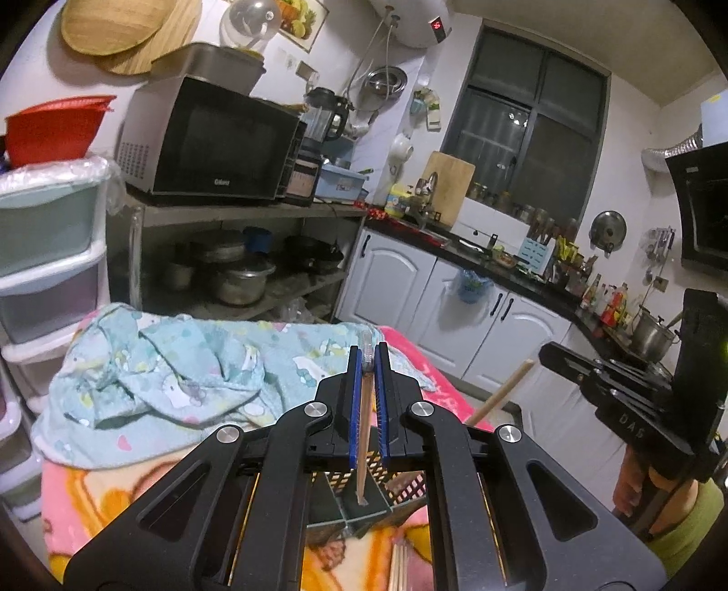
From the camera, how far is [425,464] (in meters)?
0.066

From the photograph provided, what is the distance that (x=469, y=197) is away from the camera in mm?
1759

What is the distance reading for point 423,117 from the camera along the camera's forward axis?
168.4 centimetres

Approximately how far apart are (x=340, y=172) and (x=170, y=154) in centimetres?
78.0

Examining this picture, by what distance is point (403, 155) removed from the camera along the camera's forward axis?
1623 mm

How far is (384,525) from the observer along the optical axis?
259 millimetres

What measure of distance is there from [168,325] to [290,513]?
48.0 centimetres

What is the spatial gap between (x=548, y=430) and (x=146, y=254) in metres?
1.750

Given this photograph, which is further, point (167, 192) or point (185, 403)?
point (167, 192)

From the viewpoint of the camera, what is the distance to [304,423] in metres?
0.071

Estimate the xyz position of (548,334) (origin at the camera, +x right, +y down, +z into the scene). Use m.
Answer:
(0.965, 0.232, 1.223)

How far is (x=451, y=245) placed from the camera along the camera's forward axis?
59.46 inches

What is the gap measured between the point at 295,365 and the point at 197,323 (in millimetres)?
200

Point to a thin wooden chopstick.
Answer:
[363,451]

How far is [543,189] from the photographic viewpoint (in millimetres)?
1591

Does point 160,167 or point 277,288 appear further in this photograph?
point 277,288

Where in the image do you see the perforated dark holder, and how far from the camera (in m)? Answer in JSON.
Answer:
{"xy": [400, 488], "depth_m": 0.261}

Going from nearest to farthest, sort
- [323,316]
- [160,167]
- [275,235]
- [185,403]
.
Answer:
[185,403] < [160,167] < [275,235] < [323,316]

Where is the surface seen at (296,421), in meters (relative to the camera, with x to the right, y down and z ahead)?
(-0.019, 0.037, 0.072)
